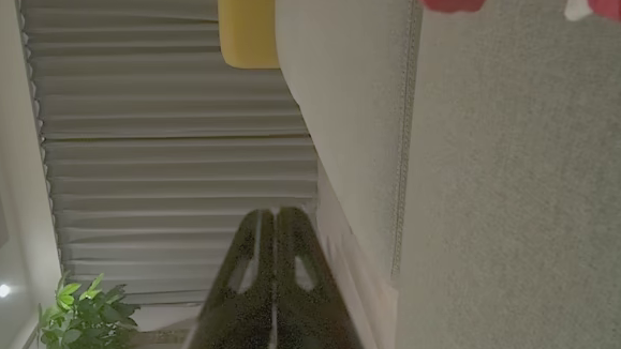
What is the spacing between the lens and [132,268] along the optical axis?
13.415 ft

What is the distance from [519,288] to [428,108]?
0.161 metres

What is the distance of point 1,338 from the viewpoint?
11.508ft

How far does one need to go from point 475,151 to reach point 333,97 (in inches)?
22.83

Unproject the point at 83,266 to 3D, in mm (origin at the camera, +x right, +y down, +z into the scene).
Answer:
(-1795, 726, 4037)

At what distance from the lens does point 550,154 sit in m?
0.215

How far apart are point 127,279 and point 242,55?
2.224 metres

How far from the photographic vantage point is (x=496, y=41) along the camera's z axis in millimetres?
262

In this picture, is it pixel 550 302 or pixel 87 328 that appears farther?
pixel 87 328

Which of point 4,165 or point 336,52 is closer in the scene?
point 336,52

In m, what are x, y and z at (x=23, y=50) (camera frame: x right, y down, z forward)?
(-1.943, -0.840, 3.439)

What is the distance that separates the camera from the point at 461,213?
298mm

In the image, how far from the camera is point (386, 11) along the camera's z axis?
0.595 metres

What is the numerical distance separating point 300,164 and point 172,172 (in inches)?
38.20

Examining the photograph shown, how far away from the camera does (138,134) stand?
3.795 meters

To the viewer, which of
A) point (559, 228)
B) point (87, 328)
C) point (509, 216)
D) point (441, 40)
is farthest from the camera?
point (87, 328)

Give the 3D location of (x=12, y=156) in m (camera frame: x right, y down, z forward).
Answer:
(-2.137, -0.127, 3.632)

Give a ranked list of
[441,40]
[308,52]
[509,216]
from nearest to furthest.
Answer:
1. [509,216]
2. [441,40]
3. [308,52]

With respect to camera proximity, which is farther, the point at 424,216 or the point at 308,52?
the point at 308,52

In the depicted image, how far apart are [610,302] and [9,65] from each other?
399.1cm

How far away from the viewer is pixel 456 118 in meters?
0.311

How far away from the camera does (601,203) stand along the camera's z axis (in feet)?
0.614

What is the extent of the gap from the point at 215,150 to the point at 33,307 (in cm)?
192.3
